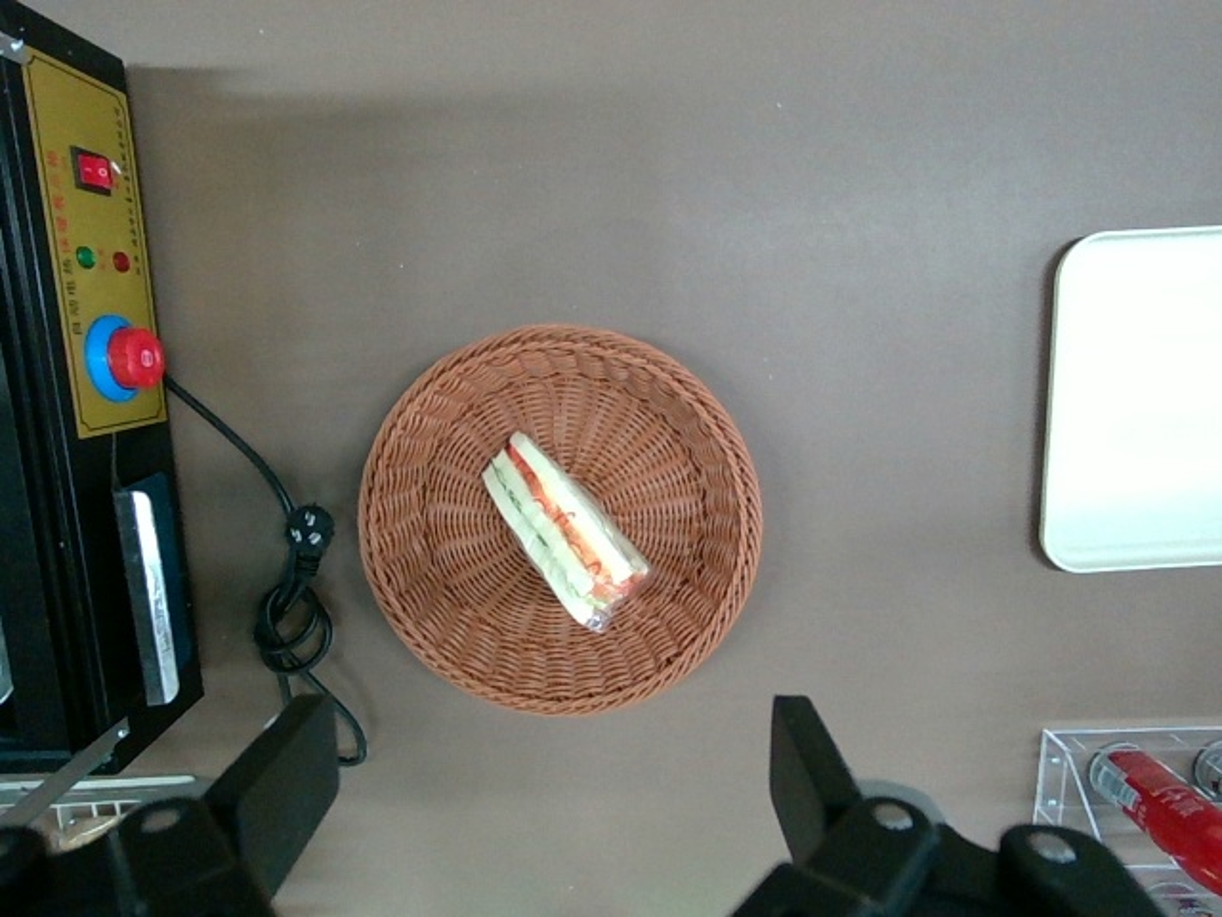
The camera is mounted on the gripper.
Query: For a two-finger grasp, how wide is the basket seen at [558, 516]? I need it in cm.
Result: I'd put it at 28.9 centimetres.
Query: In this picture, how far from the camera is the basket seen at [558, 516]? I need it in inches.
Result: I'd say 19.7 inches.
